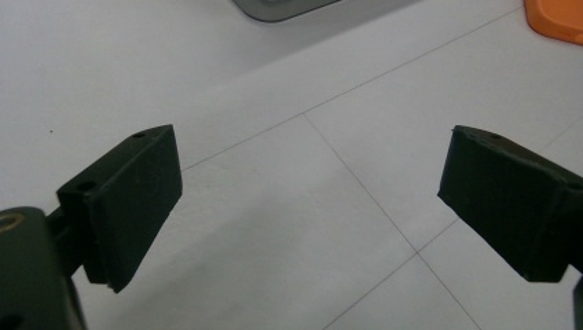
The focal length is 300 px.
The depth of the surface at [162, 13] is 198 mm.
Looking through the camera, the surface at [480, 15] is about 233 mm away.
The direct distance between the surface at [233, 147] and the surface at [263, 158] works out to 17 mm.
